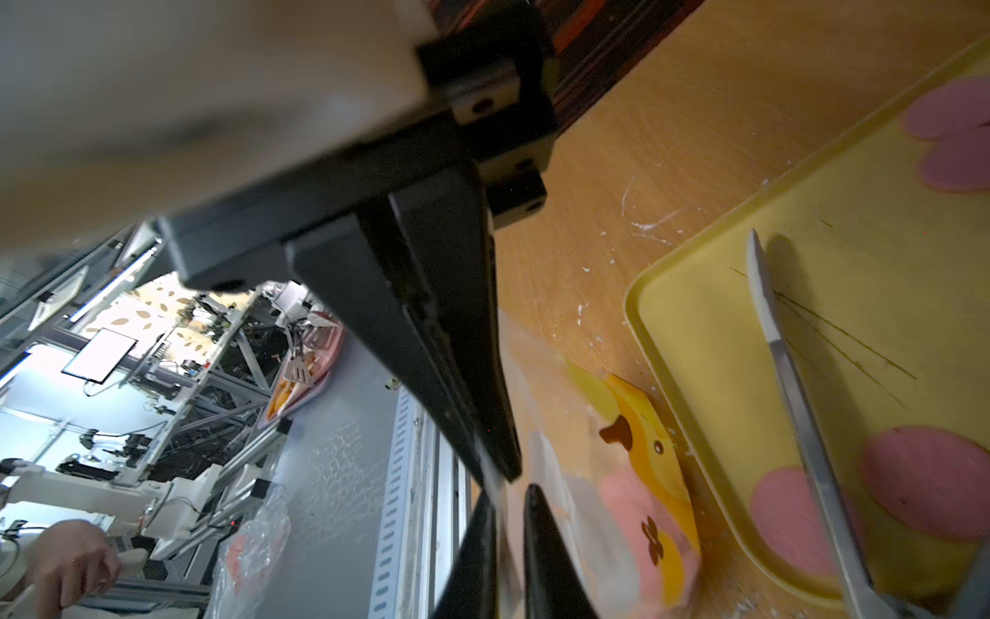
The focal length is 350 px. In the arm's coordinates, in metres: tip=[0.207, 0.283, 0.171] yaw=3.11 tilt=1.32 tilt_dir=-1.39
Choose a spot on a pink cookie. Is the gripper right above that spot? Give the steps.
Pink cookie: at (785, 512)
Spot straight below the gripper: (695, 590)
Gap right in the picture ≈ 0.055 m
Gap up in the picture ≈ 0.025 m
Picture right, in the arm's axes = (cos(yaw), sin(yaw)) = (cos(3.11), sin(3.11)) = (-1.000, 0.032)
Picture up, in the arm's axes = (-sin(yaw), cos(yaw)) = (-0.032, -1.000)
Move = gap right × picture right + gap up × picture up = 0.055 × (-1.000, 0.032) + 0.025 × (-0.032, -1.000) = (-0.056, -0.023) m
New position = tip + move = (0.207, 0.283) + (-0.056, -0.023) = (0.151, 0.260) m
Distance to move = √((-0.056)² + (-0.023)²) = 0.061 m
Lined up (within 0.02 m)? 0.061 ≥ 0.02, so no
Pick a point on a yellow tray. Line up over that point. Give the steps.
Yellow tray: at (878, 248)
Spot straight below the gripper: (695, 590)
Gap right in the picture ≈ 0.162 m
Gap up in the picture ≈ 0.141 m
Picture right, in the arm's axes = (cos(yaw), sin(yaw)) = (cos(3.11), sin(3.11)) = (-1.000, 0.032)
Picture up, in the arm's axes = (-sin(yaw), cos(yaw)) = (-0.032, -1.000)
Move = gap right × picture right + gap up × picture up = 0.162 × (-1.000, 0.032) + 0.141 × (-0.032, -1.000) = (-0.167, -0.136) m
New position = tip + move = (0.207, 0.283) + (-0.167, -0.136) = (0.040, 0.147) m
Distance to move = √((-0.167)² + (-0.136)²) = 0.215 m
Lined up to begin with (within 0.02 m)? 0.215 ≥ 0.02, so no
